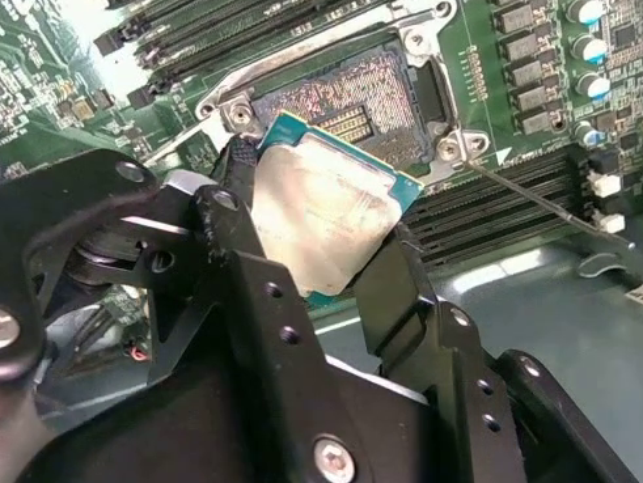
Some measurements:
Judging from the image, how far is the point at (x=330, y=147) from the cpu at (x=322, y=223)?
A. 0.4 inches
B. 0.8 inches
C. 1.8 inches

B

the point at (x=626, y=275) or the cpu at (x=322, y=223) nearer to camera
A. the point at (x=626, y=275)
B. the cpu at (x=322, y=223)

B

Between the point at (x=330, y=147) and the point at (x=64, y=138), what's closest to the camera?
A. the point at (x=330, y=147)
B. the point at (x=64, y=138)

A

